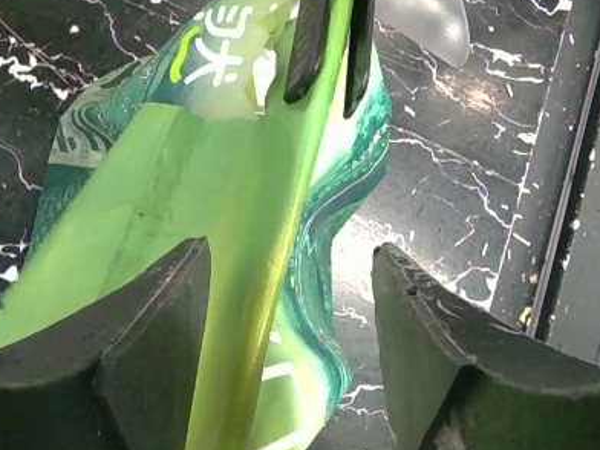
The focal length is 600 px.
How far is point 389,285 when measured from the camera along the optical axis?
0.12m

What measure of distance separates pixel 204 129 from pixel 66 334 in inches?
4.42

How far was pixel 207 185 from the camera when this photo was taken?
179 mm

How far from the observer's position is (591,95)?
416 millimetres

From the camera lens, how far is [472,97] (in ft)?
1.26

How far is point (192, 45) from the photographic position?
20.5 centimetres

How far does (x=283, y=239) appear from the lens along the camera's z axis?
0.15 metres

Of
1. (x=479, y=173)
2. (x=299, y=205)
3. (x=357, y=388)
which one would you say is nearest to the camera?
(x=299, y=205)

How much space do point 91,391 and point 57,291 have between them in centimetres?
12.2

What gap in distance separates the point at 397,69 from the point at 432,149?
0.06m

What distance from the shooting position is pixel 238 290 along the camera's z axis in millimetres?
156

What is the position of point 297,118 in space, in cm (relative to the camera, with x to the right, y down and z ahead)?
(-0.1, -2.9, 16.2)

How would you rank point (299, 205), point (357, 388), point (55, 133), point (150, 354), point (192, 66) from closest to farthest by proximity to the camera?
1. point (150, 354)
2. point (299, 205)
3. point (192, 66)
4. point (55, 133)
5. point (357, 388)

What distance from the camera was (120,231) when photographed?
0.594 feet

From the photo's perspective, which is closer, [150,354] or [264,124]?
[150,354]

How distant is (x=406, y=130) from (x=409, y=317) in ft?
0.93

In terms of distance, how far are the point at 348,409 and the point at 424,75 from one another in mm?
208

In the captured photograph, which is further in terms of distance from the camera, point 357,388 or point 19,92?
point 357,388

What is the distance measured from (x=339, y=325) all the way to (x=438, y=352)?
0.26m

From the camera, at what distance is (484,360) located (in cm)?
8.2

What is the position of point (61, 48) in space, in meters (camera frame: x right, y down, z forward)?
(-0.129, -0.096, 0.316)

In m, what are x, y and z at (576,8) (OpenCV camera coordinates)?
(0.206, -0.161, 0.432)

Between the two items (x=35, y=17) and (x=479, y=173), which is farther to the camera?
(x=479, y=173)
